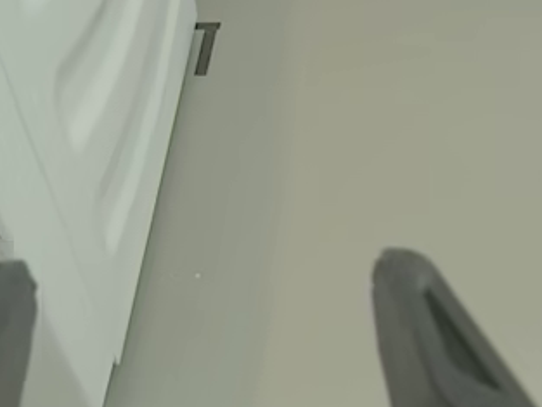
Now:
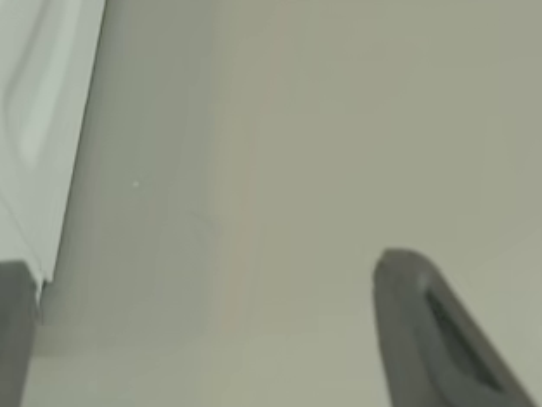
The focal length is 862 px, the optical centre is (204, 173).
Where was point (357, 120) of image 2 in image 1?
[407, 235]
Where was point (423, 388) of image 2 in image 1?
on the gripper
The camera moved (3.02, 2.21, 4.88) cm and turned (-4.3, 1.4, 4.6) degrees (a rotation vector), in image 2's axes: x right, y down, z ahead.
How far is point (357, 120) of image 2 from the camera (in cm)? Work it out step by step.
In image 1: (407, 235)
Lens distortion: small
With the camera's turn undone = (407, 235) rotated by (4.3, -1.4, -4.6) degrees = (386, 155)
Disparity in y = 155 - 120 = 35 px
Pixels from centre = 155 - 173 = -18 px
Depth = (focal length * move down - pixels from centre * move ahead) / disparity = (862 * 2.21 - (-18) * 4.88) / 35 = (1905.02 - (-87.84)) / 35 = 1992.86 / 35 = 56.9 cm
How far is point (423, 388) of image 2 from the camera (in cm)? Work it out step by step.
In image 1: it moves with the camera, so can't triangulate
Depth: about 9.4 cm
